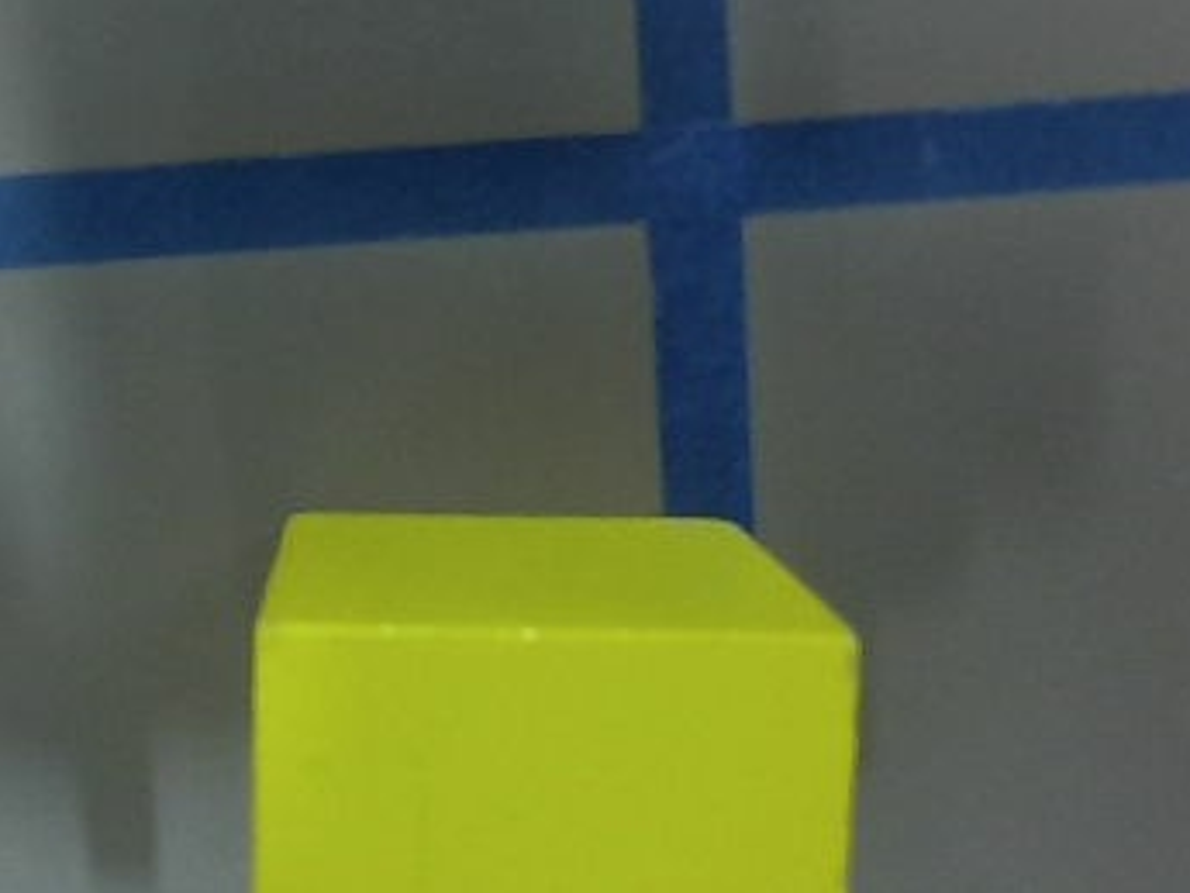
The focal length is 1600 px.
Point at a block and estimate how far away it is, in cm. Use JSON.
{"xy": [560, 743], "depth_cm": 13.1}
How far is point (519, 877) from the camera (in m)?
0.132
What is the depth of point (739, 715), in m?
0.131
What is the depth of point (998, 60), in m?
0.174
